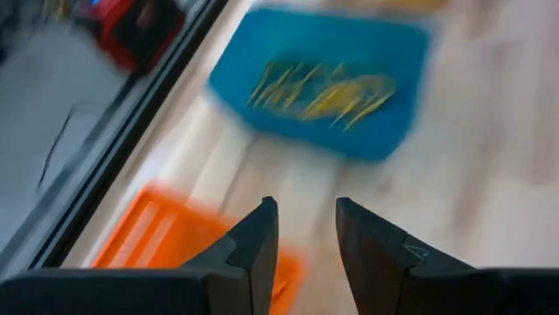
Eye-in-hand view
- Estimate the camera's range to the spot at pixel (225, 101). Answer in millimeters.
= 260
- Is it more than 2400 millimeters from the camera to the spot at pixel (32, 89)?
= No.
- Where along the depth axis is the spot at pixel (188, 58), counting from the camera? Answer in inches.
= 14.6
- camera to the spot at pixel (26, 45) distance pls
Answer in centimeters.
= 191.8
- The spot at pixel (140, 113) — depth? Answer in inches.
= 13.0
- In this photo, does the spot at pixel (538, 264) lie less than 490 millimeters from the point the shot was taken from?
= Yes.
